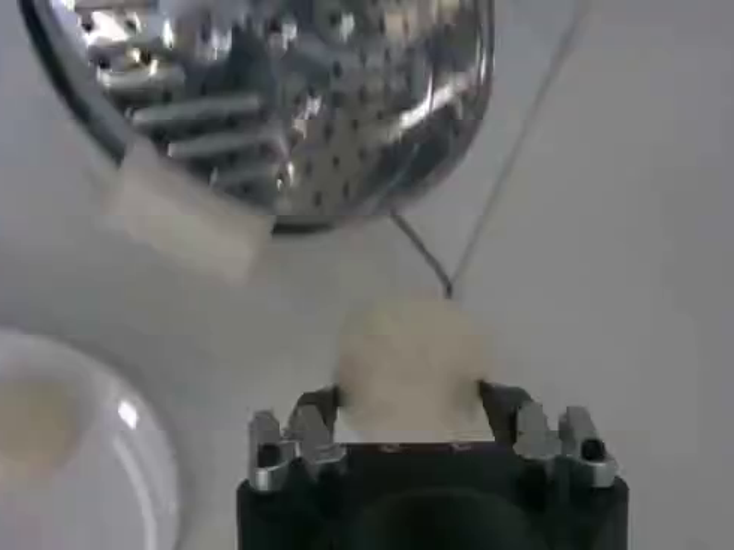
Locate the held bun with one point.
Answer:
(410, 359)

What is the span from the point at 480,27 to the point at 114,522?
49.7 centimetres

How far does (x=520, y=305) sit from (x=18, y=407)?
53.5 cm

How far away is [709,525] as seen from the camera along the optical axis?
2.776ft

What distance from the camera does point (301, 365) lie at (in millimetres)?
518

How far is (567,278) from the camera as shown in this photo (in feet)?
2.245

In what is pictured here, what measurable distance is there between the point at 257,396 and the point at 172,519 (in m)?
0.127

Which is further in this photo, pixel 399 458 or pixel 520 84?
pixel 520 84

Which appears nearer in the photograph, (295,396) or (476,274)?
(295,396)

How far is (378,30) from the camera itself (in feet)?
1.266

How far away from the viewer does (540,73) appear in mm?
698

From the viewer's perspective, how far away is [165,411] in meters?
0.453

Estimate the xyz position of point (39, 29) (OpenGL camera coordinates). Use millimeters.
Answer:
(-183, 137, -287)

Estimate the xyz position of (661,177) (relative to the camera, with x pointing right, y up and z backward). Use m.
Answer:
(0.491, 0.163, -0.797)

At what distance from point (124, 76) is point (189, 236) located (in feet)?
0.373

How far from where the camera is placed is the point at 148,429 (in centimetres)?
43.0

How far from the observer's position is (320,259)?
53.7 centimetres
